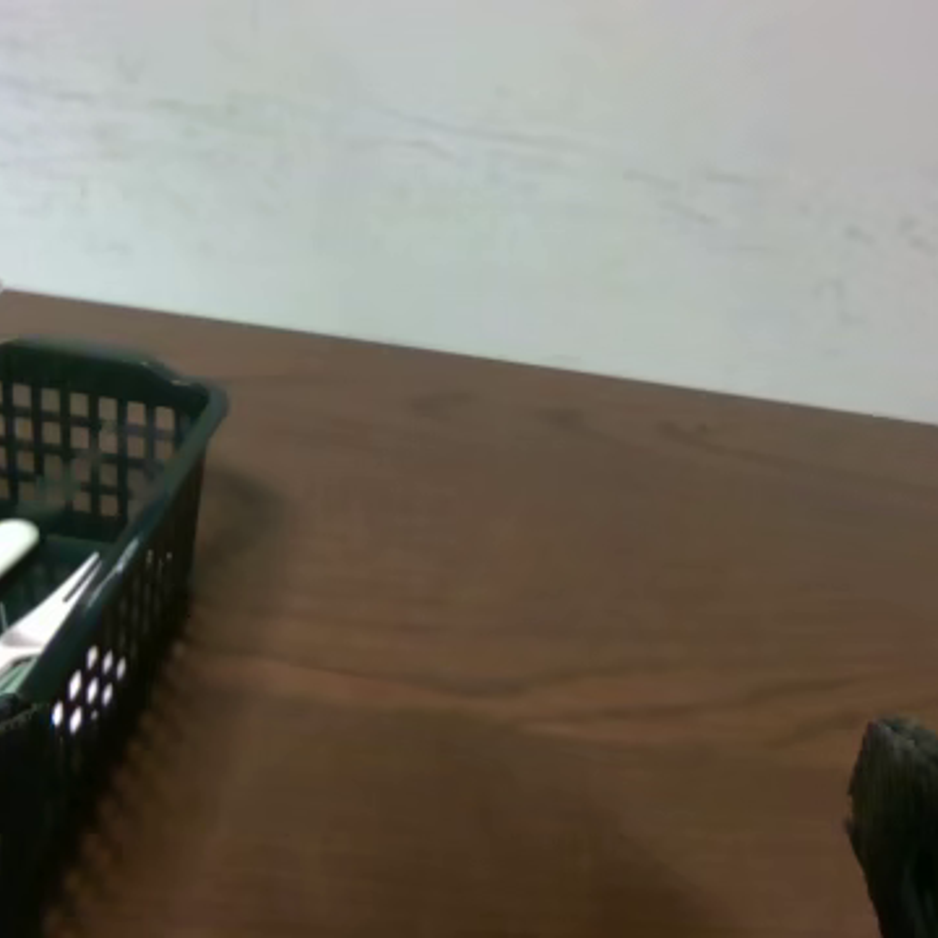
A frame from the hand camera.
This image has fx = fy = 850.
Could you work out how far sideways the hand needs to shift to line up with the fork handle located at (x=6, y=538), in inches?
Laterally, the fork handle located at (x=6, y=538) lies away from the gripper tips by 7.5 in to the left.
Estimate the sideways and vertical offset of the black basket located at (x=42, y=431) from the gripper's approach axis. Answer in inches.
In the end effector's frame, pointing the fingers straight at the black basket located at (x=42, y=431) calls for a shift of 6.9 in to the left and 2.6 in down.
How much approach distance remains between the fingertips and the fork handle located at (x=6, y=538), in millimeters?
The forward distance from the fingertips along the gripper's axis to the fork handle located at (x=6, y=538) is 239 mm.
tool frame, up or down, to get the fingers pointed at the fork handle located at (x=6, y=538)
To aim directly at the fork handle located at (x=6, y=538), the end effector must shift, in its own frame, down.
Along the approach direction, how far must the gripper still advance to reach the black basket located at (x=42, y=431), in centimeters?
In the pointing direction, the distance still to close between the jaws and the black basket located at (x=42, y=431) is 26.3 cm.
